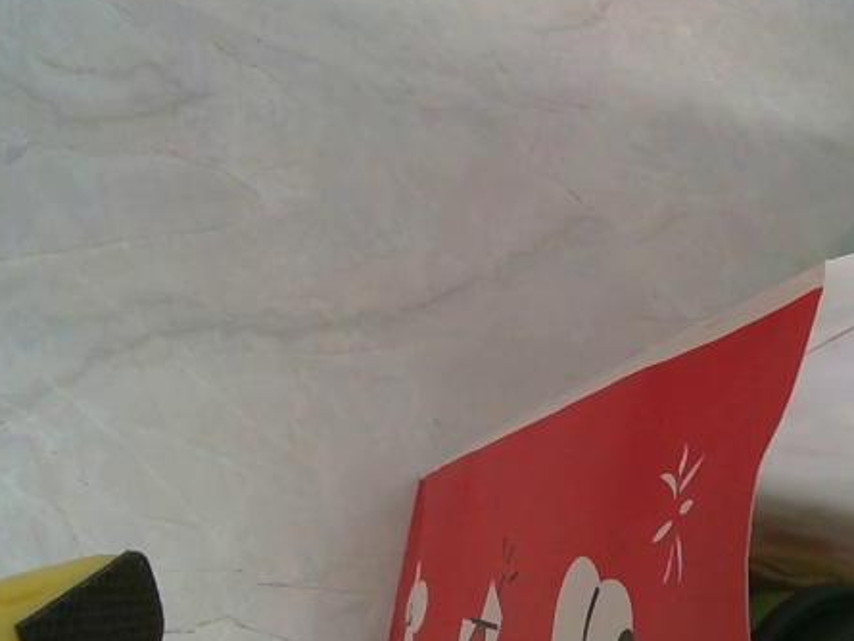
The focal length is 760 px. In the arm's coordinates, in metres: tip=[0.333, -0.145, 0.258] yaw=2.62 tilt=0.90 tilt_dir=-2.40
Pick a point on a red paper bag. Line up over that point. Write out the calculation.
Red paper bag: pixel (569, 636)
Spot straight below the gripper: (314, 614)
Gap right in the picture ≈ 0.026 m
Gap up in the picture ≈ -0.005 m
Picture right, in the arm's axes = (cos(yaw), sin(yaw)) = (cos(2.62), sin(2.62)) = (-0.867, 0.498)
Picture up, in the arm's axes = (-sin(yaw), cos(yaw)) = (-0.498, -0.867)
Move = gap right × picture right + gap up × picture up = 0.026 × (-0.867, 0.498) + (-0.005) × (-0.498, -0.867) = (-0.020, 0.017) m
Goal = tip + move = (0.333, -0.145) + (-0.020, 0.017) = (0.313, -0.128) m
Distance to move = √((-0.020)² + 0.017²) = 0.026 m
Already lined up (within 0.02 m)? 0.026 ≥ 0.02, so no
